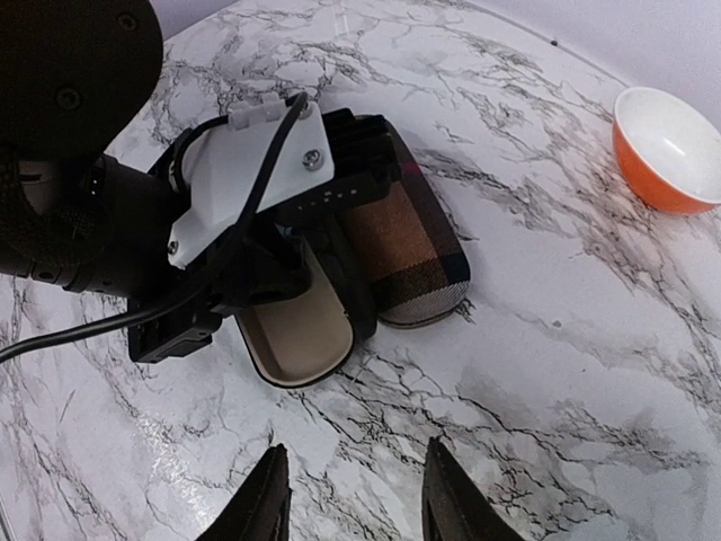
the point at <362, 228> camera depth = 21.8 cm.
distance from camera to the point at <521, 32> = 36.7 cm.
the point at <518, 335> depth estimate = 21.7 cm.
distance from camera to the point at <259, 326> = 19.8 cm.
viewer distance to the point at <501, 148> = 28.4 cm.
